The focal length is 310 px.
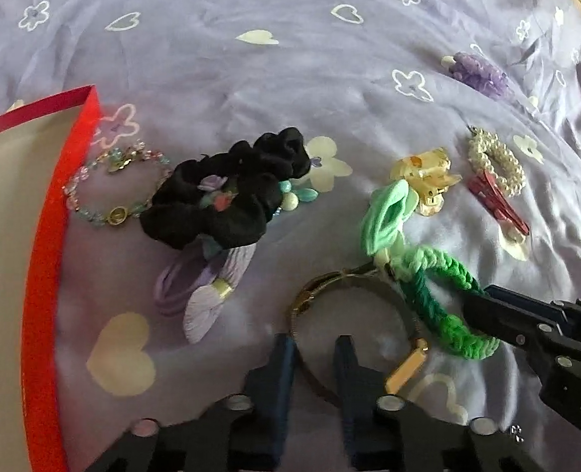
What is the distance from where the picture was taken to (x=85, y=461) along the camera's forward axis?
0.258 feet

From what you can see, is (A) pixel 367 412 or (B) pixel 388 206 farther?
(B) pixel 388 206

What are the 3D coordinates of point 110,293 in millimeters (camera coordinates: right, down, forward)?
(-85, 25, 126)

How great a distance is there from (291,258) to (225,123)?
10.2 cm

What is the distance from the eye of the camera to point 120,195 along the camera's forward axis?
154mm

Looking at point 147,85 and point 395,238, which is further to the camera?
point 147,85

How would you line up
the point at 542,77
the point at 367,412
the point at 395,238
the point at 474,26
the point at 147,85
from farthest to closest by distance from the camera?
the point at 542,77 → the point at 474,26 → the point at 147,85 → the point at 395,238 → the point at 367,412

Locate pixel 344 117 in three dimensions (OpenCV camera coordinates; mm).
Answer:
(35, -82, 199)

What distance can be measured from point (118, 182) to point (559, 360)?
0.752ft

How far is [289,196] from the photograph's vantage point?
15.5 centimetres

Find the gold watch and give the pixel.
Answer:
(352,333)

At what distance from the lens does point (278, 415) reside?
72 millimetres

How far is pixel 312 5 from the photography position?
0.29m

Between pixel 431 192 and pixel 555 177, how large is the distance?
0.652 ft

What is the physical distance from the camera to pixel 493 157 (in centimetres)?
21.3

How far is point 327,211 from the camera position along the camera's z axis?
161 mm

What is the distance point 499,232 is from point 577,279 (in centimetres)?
9.0

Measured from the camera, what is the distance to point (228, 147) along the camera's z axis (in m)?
0.18
